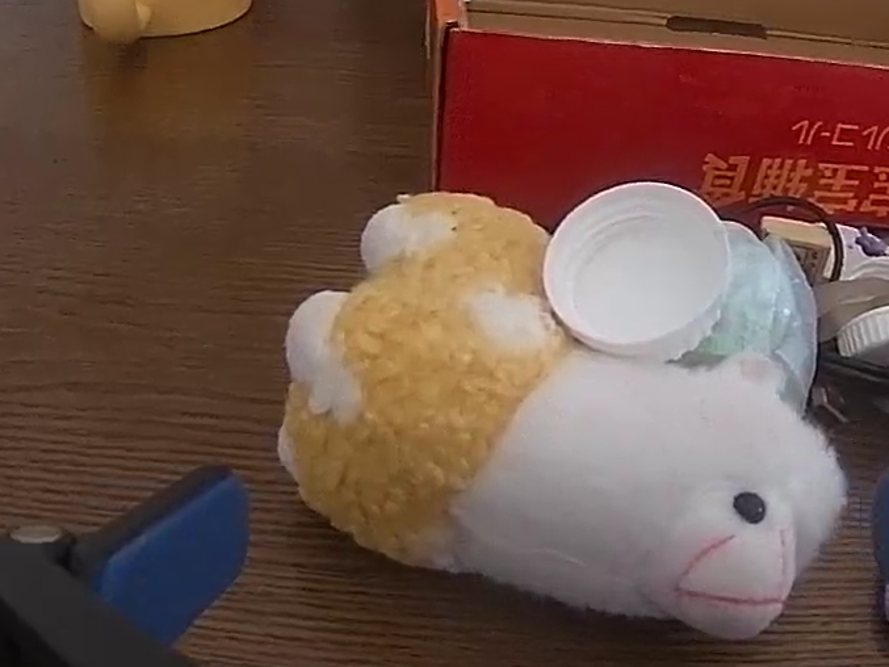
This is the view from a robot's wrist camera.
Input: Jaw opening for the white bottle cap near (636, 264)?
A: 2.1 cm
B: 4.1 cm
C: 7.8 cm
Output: B
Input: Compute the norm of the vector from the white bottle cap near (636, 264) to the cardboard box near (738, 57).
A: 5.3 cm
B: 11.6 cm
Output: B
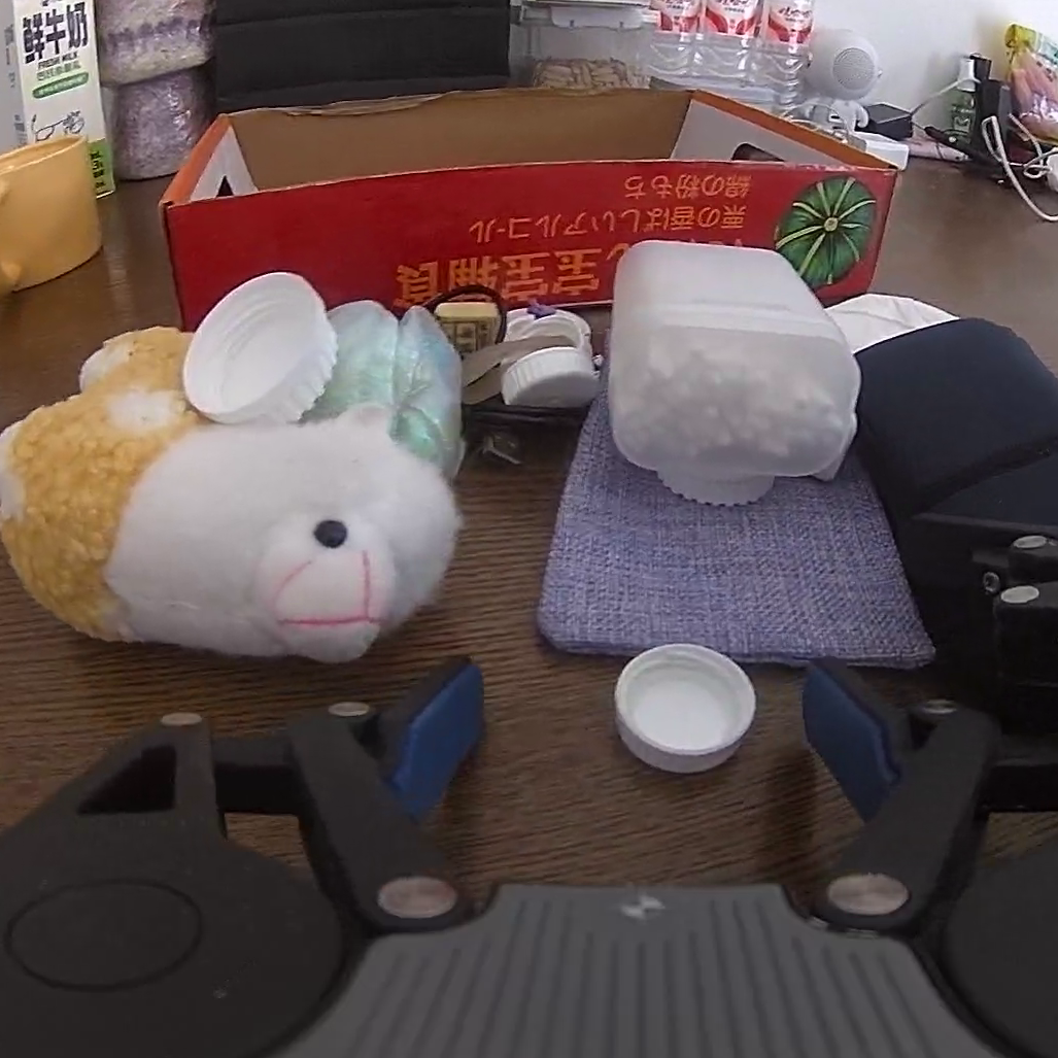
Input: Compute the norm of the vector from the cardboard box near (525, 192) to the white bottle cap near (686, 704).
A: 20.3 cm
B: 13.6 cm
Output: A
